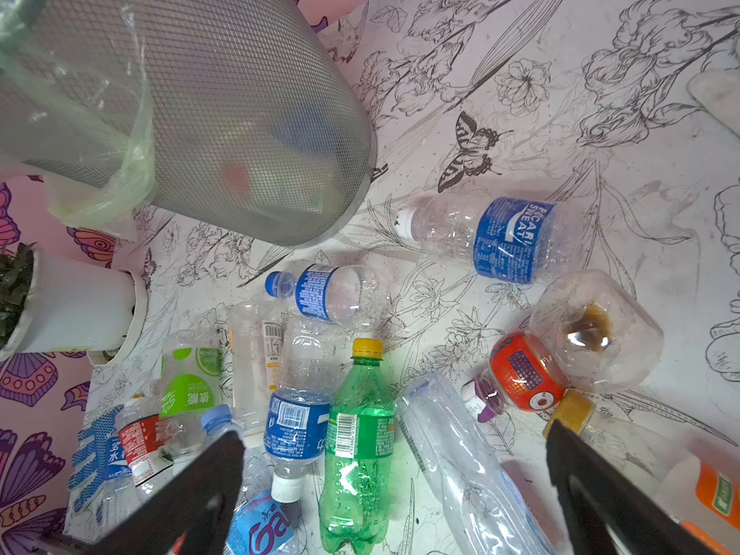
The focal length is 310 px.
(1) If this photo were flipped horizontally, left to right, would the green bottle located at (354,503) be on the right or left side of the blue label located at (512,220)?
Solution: right
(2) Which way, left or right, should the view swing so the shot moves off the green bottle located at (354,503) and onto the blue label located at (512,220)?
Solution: right
